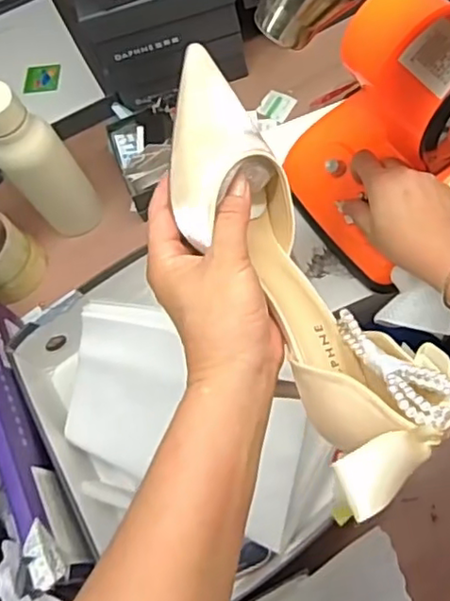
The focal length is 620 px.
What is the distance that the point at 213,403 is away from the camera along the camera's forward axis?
13.27 inches

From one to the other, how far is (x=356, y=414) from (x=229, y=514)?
79mm

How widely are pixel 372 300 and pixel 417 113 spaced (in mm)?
191

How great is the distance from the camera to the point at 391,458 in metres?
0.294

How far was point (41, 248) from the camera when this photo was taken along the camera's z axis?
0.796 metres

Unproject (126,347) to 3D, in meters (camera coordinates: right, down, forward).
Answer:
(-0.091, 0.038, 0.650)

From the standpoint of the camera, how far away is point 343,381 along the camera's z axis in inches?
13.17

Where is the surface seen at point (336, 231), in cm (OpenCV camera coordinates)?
(11.0, -6.8, 59.4)

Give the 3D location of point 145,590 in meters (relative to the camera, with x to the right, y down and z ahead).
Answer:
(-0.031, 0.121, 0.312)

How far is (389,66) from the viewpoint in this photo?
462 mm

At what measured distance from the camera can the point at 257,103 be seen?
83.6cm

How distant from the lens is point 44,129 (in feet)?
2.144

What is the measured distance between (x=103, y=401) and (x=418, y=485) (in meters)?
0.317

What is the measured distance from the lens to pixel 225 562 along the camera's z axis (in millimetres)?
338

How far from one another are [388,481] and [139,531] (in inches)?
4.70

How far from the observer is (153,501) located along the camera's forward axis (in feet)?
1.084

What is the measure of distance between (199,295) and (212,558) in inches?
4.94
